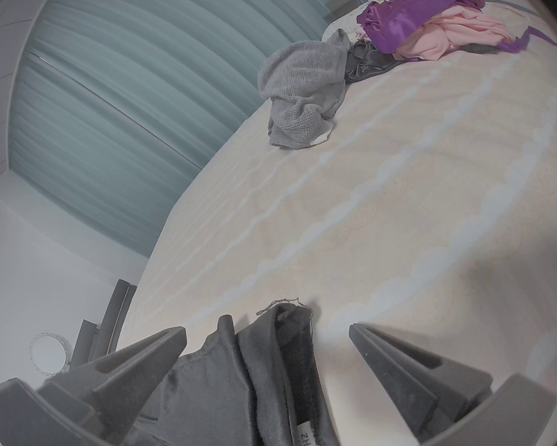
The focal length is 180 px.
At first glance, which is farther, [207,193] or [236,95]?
[236,95]

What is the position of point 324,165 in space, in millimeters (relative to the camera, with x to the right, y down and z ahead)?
(51, -64, 196)

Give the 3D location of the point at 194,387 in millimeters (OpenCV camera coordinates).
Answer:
(-85, 170, 129)

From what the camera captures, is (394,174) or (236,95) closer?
(394,174)

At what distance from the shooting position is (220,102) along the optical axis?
3.824ft

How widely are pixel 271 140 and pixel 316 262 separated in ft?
0.748

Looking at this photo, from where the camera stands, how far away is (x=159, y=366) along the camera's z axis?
5.3 cm

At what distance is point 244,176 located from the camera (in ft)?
1.188

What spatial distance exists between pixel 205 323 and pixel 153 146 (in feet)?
5.392

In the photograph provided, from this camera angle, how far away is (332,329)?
0.098 m

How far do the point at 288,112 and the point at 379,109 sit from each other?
4.45 inches

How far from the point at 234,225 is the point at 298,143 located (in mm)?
152

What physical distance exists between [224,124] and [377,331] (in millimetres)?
1525

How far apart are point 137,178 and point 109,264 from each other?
1.239 metres

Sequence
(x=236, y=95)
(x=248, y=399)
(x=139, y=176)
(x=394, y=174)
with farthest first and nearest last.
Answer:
(x=139, y=176) → (x=236, y=95) → (x=394, y=174) → (x=248, y=399)

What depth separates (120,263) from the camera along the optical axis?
1765 mm

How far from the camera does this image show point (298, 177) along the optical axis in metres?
0.218

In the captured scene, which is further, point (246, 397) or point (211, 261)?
point (211, 261)

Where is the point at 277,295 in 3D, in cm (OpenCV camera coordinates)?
(0.0, 6.0, 14.1)

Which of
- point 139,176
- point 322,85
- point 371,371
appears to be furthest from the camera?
point 139,176

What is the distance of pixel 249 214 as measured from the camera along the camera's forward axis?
253 mm

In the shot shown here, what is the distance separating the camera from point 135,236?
1.864 meters

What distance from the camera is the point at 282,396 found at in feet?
0.251
